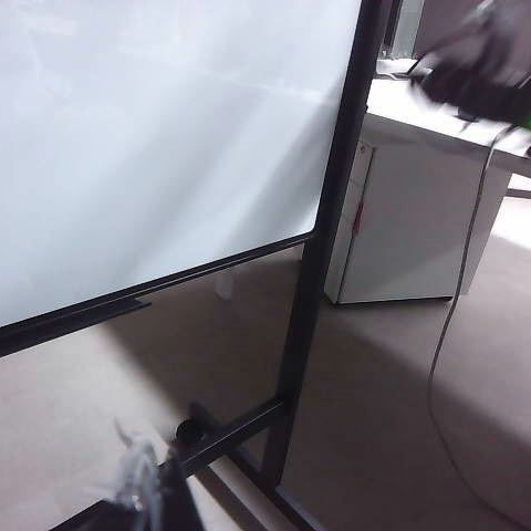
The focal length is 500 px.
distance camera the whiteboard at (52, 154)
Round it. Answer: 44 cm
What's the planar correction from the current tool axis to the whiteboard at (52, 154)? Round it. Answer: left by 13 cm, then down by 5 cm
